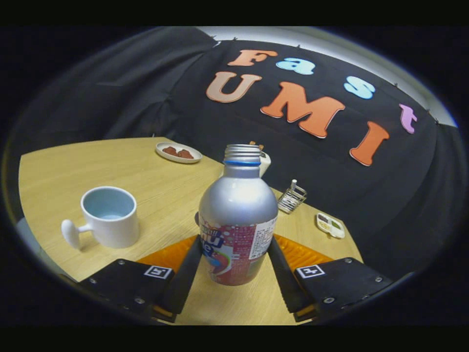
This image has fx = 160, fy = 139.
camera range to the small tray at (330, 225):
53.7 cm
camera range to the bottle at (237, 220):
10.5 cm
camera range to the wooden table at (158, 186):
39.7 cm
